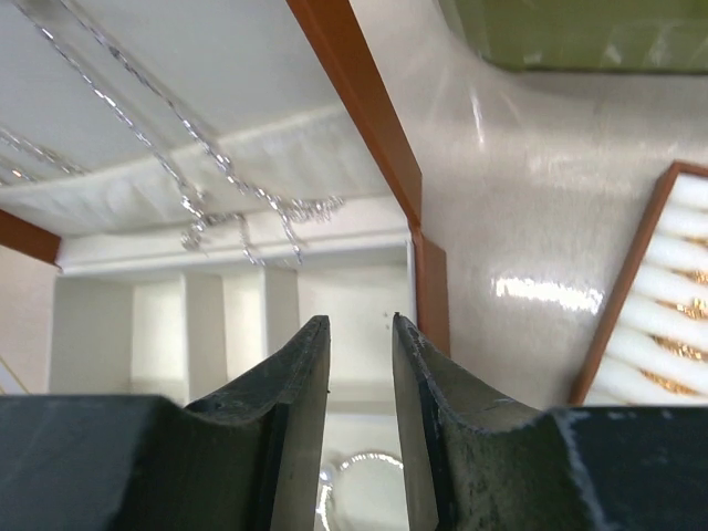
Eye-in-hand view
Q1. Given the gripper's current pointing direction, how far ahead of the fingertips is the brown-edged tray at pixel [665, 185] in centimeters? Number only.
A1. 6.8

Q2. right shift needed to reach the brown-edged tray at pixel [665, 185]? True or false?
A2. true

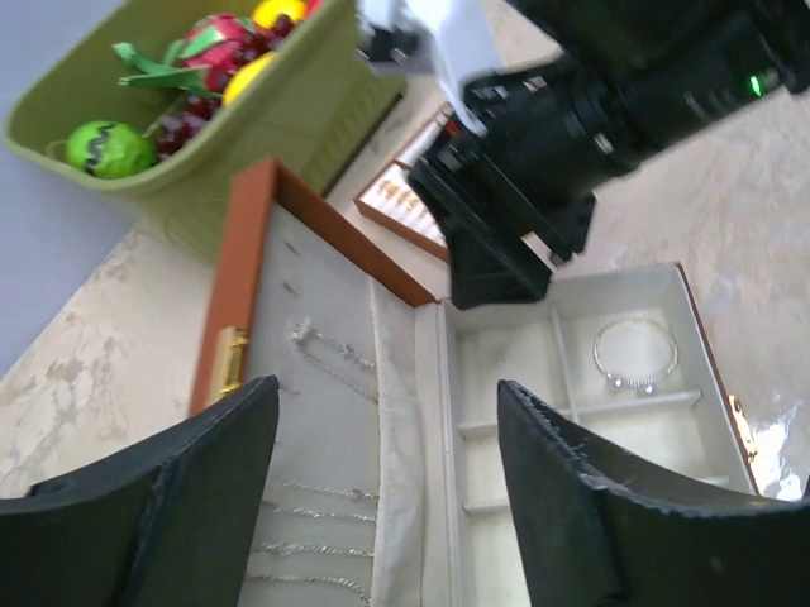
Q3. Given the gripper's current pointing direction, how far ahead of the fingertips is the gold clasp at pixel [232, 342] in centimeters? Number only.
A3. 3.6

Q4. right shift needed to reach the gold clasp at pixel [232, 342]? True or false?
A4. false

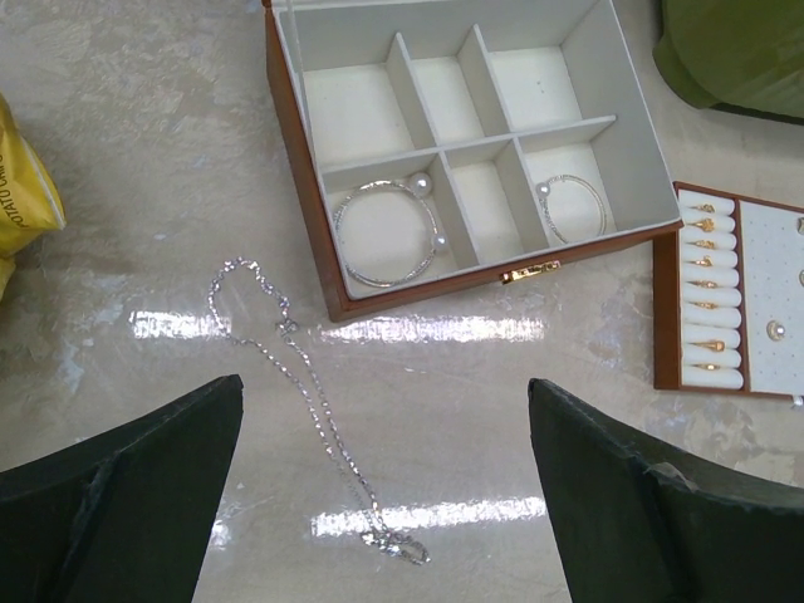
Q5. Given the gripper's current pointing direction, how far ahead of the fingertips is the yellow snack bag at pixel [32, 210] in centimeters? Number only.
A5. 9.0

Q6. right shift needed to reach the wooden jewelry box at pixel [730, 270]? True or false?
A6. true

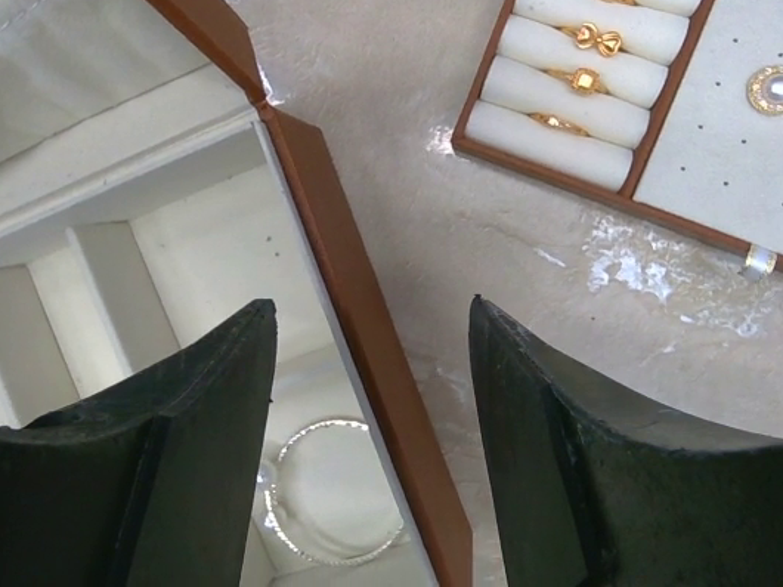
Q7. Given the gripper's current pointing direction, how far ahead of the fingertips is the jewelry at pixel [774, 87] in centimeters? Number only.
A7. 7.2

Q8. right shift needed to reach the jewelry at pixel [774, 87]? True or false?
A8. true

